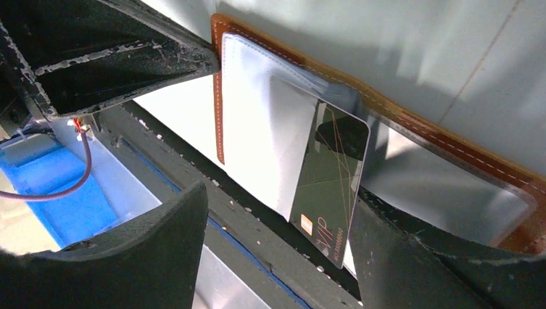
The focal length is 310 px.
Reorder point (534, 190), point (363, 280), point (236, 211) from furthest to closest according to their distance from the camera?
point (236, 211) > point (363, 280) > point (534, 190)

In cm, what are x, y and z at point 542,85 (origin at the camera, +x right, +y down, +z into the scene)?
(7.2, -1.8, 8.1)

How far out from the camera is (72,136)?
1.914 ft

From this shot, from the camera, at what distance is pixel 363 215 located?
4.51 inches

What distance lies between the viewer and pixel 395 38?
0.330ft

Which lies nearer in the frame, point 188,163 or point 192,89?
point 192,89

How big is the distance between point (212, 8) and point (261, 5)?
34 mm

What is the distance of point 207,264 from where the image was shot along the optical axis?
0.380 meters

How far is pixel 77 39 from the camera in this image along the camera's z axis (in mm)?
135

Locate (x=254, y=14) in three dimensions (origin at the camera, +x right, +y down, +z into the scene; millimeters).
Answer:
(-8, -62, 136)

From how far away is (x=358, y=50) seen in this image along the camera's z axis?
112 mm

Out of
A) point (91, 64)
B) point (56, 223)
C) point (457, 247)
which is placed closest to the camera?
point (457, 247)

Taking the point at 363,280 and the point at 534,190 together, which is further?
the point at 363,280

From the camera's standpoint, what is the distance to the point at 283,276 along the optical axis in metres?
0.248

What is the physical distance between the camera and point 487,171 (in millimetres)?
101

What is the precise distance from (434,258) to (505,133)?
54 mm

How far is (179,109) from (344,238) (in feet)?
0.503

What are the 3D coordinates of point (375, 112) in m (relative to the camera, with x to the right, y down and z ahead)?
(0.039, -0.016, 0.119)

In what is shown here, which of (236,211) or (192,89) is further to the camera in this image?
(236,211)

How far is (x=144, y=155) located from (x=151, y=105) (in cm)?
9.0

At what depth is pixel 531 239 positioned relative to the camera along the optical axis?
102 millimetres

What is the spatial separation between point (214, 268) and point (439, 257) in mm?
335

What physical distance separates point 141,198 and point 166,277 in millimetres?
380
